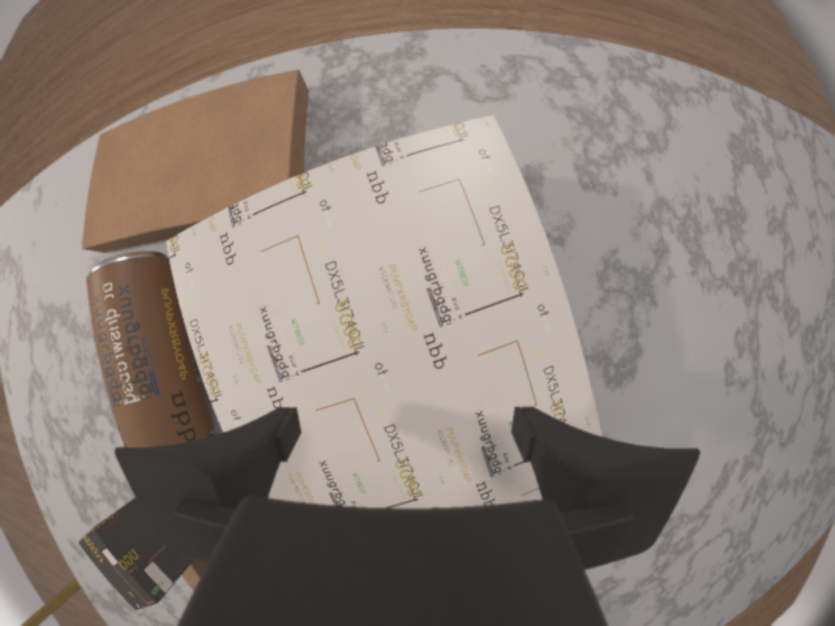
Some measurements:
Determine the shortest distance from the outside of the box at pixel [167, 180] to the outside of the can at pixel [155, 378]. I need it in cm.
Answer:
1.6
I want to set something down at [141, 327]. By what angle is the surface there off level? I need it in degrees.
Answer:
47
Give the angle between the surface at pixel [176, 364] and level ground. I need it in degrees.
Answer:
79
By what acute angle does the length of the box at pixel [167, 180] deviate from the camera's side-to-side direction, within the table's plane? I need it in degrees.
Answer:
3
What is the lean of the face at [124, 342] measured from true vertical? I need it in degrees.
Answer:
65
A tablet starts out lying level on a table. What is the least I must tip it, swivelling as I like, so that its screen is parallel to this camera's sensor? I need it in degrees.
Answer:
2
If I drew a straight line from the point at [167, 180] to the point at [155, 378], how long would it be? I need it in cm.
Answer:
12.8
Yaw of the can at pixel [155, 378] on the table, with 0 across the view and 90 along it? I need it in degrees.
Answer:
76
